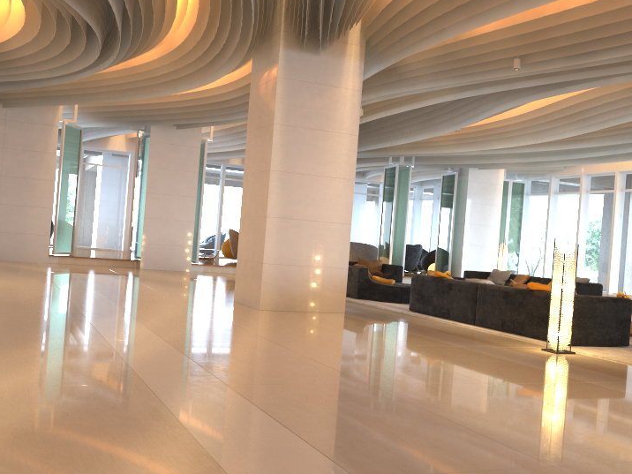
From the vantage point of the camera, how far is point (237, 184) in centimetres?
2822

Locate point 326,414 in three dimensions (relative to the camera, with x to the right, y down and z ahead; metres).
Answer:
(0.06, 0.98, 4.34)

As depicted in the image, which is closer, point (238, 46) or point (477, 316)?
point (477, 316)

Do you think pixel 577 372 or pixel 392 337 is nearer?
pixel 577 372

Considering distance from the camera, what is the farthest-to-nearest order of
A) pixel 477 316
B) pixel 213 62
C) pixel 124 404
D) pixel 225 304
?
pixel 213 62 → pixel 225 304 → pixel 477 316 → pixel 124 404

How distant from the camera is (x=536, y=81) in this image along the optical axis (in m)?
11.3

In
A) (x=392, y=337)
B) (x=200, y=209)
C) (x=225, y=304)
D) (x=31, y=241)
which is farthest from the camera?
(x=200, y=209)

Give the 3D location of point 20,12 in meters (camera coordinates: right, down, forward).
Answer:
(-4.62, -3.51, 12.61)

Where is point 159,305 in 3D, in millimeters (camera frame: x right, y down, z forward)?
(-1991, 879, 10104)

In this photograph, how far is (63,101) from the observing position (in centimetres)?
1725

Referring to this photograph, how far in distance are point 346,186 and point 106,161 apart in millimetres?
17374

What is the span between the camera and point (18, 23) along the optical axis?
1275 cm

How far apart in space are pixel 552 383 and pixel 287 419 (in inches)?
106

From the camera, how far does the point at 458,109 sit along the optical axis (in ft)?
49.7

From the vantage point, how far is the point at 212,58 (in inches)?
481

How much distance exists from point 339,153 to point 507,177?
50.6ft

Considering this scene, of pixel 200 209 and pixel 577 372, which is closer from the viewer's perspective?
pixel 577 372

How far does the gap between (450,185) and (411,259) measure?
3.60 meters

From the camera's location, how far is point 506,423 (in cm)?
441

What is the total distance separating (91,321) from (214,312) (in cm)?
204

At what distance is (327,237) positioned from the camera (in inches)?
427

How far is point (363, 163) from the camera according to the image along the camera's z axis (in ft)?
81.6

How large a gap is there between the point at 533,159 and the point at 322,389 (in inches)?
639
